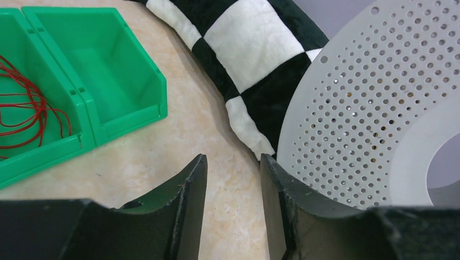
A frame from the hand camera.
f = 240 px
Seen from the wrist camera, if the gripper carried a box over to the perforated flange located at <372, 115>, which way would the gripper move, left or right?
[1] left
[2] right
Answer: 2
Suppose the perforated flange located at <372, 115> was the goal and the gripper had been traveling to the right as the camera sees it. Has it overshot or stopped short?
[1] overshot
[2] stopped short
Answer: 2
